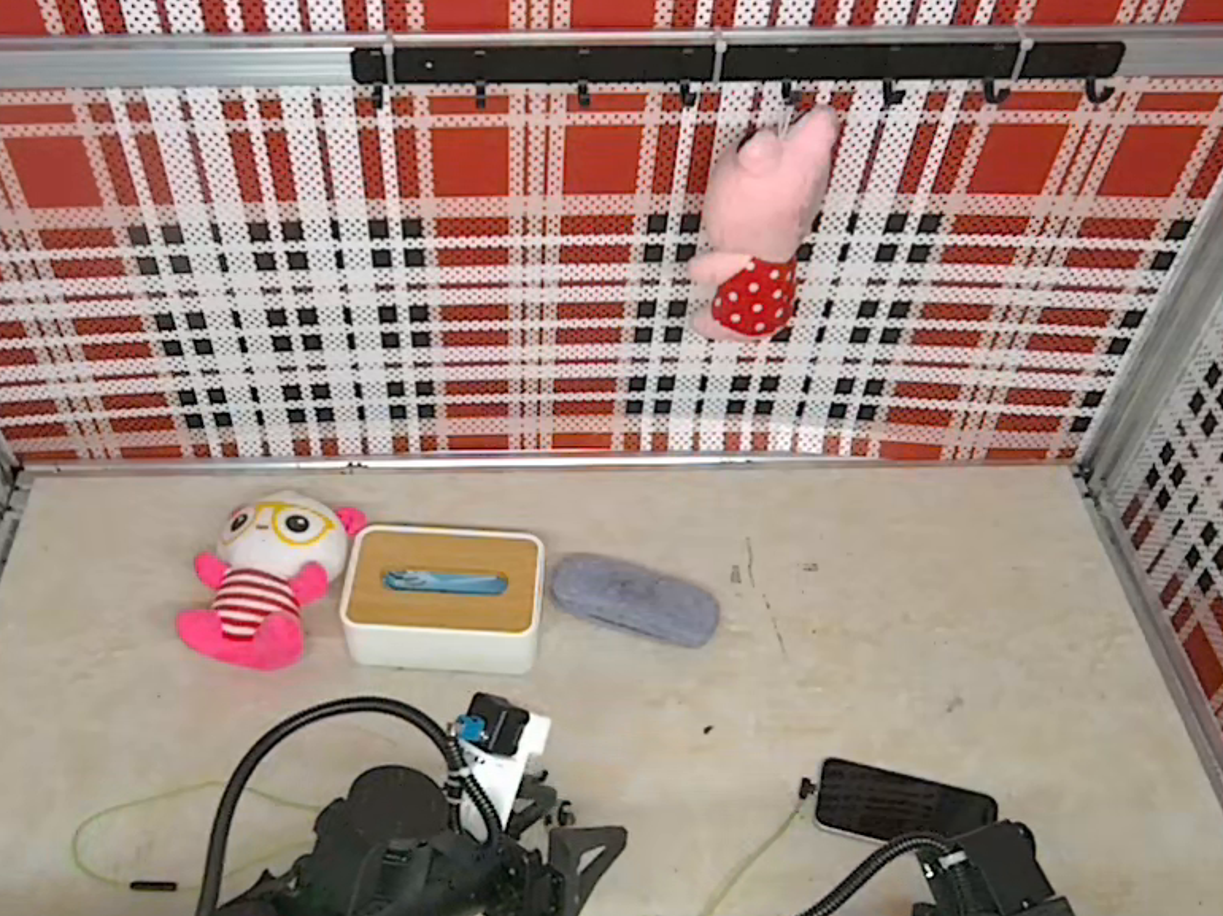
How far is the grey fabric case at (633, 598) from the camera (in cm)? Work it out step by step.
Real size ≈ 16.3 cm
Opposite edges: (548, 577), (718, 619)
Size in pixels = √((718 - 548)² + (619 - 577)²) = 175 px
Focal length ≈ 1160 px
Depth = focal length · real size / size in pixels = 1160 · 16.3 / 175 = 108.0 cm
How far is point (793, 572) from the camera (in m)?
1.15
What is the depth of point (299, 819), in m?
0.98
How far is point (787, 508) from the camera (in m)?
1.23
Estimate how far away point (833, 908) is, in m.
0.69
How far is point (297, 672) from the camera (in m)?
1.06
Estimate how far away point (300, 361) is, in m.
1.19
